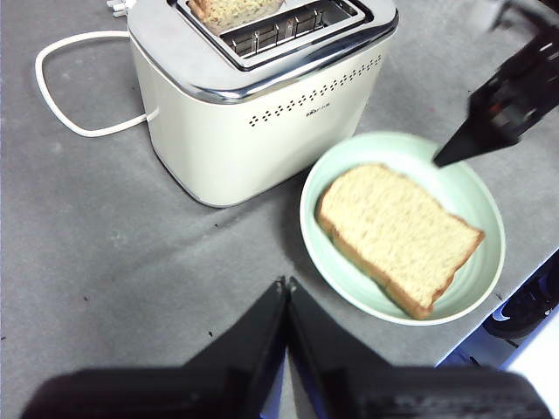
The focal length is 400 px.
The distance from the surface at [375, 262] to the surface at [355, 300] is 1.9 in.
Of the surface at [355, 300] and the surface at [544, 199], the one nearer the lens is the surface at [355, 300].
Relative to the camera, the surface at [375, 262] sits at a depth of 15.4 in.
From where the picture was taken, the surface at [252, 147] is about 14.4 in away.
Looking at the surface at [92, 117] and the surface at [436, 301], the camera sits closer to the surface at [436, 301].
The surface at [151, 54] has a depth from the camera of 12.6 in.
